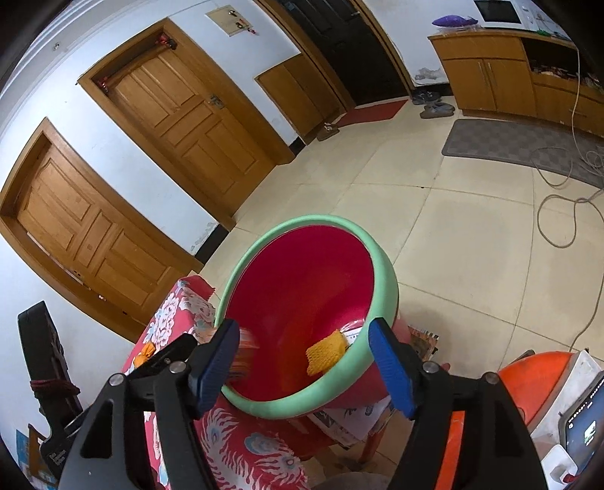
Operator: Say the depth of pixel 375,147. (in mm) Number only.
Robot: 1388
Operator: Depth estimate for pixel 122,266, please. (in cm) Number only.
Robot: 158.9
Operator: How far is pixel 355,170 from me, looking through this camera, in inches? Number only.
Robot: 53.2
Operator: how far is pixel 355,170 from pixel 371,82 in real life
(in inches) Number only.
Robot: 55.9
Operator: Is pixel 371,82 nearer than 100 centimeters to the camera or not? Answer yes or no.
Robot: No
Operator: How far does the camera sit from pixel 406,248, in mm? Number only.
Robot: 818
